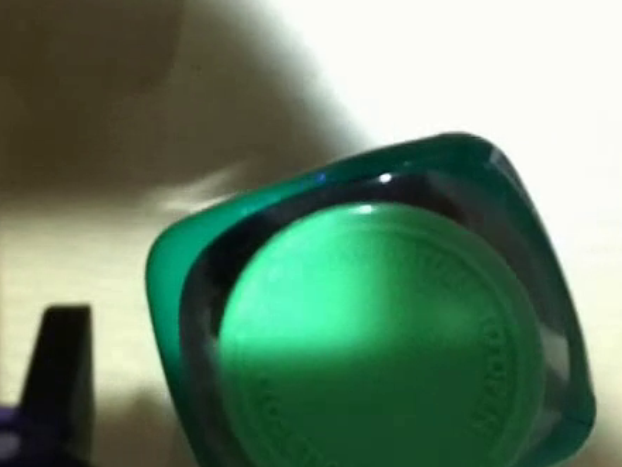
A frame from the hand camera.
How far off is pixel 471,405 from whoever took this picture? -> about 179 mm
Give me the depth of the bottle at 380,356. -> about 180 mm
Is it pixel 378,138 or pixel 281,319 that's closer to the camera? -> pixel 281,319
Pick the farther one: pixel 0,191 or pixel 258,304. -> pixel 0,191
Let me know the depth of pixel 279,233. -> about 184 mm
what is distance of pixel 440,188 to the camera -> about 213 mm
